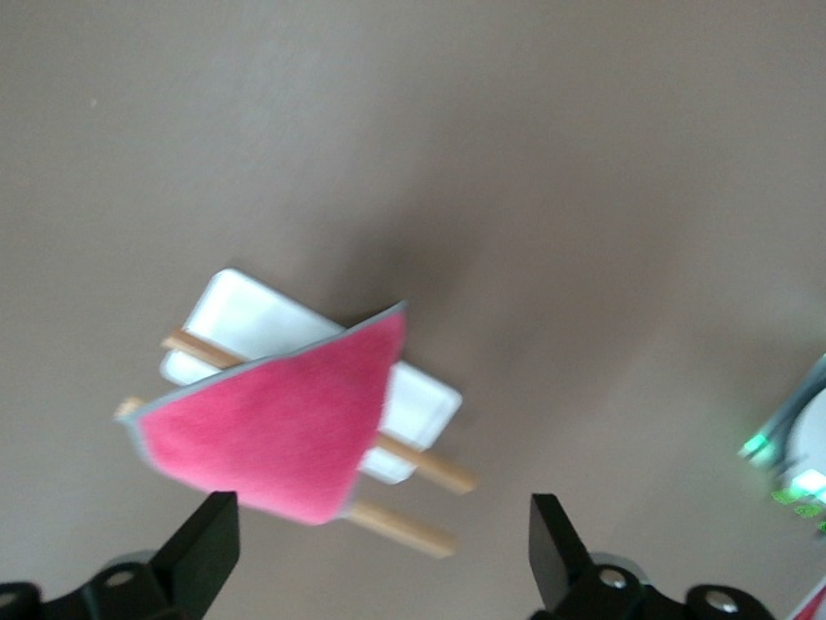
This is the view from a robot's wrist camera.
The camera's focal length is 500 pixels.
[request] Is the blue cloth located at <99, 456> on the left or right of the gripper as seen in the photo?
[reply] Not in view
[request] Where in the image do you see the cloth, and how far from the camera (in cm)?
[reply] <271, 433>, 30.9 centimeters
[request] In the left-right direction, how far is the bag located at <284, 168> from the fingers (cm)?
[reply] Not in view
